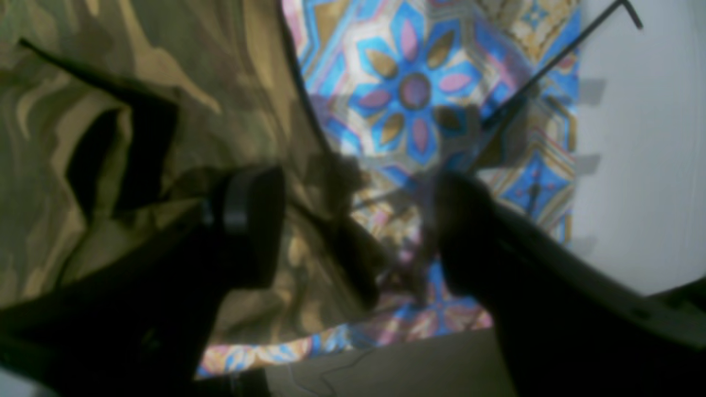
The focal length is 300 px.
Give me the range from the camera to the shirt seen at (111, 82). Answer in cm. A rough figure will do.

14 cm.

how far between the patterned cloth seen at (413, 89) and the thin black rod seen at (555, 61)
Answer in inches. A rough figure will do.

3 in.

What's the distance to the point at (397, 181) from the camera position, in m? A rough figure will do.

0.17 m.

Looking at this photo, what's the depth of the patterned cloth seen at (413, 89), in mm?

155 mm.

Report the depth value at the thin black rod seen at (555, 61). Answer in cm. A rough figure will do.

15 cm.

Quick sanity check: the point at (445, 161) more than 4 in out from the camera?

Yes.

